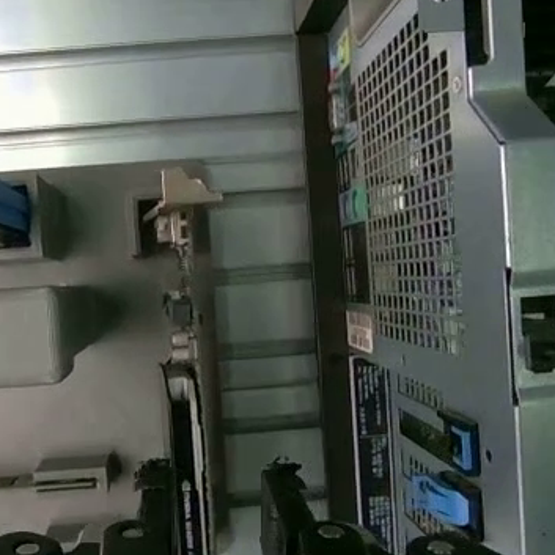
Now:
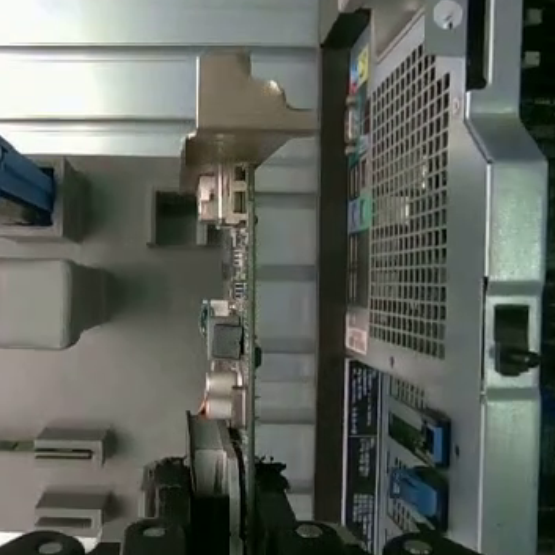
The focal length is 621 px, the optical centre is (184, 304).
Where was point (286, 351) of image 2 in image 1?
[285, 353]
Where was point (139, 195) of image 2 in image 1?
[119, 205]
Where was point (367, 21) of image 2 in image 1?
[344, 3]
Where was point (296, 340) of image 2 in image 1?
[294, 341]
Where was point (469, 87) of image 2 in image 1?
[470, 63]
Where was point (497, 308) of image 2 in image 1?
[523, 301]
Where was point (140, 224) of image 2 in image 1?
[123, 235]
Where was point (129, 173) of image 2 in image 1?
[107, 183]
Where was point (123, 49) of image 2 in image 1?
[90, 52]
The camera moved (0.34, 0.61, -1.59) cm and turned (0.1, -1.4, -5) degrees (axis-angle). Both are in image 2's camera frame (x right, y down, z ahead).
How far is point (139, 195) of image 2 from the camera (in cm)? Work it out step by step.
In image 1: (119, 205)
Lens distortion: small
With the camera's turn undone = (119, 205) rotated by (-0.1, 1.4, 5) degrees = (143, 202)
Disparity in y = 202 - 195 = 7 px, too small to triangulate
Estimated depth: about 33.4 cm
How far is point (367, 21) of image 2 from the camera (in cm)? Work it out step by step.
In image 1: (344, 3)
Lens distortion: small
With the camera's turn undone = (344, 3) rotated by (-0.1, 1.4, 5) degrees = (386, 18)
Disparity in x = 386 - 367 = 19 px
Pixels from centre = 386 - 184 = 202 px
Depth = (focal length * move right - pixels from centre * move ahead) / disparity = (621 * 0.34 - 202 * (-1.59)) / 19 = (211.14 - (-321.18)) / 19 = 532.32 / 19 = 28.0 cm
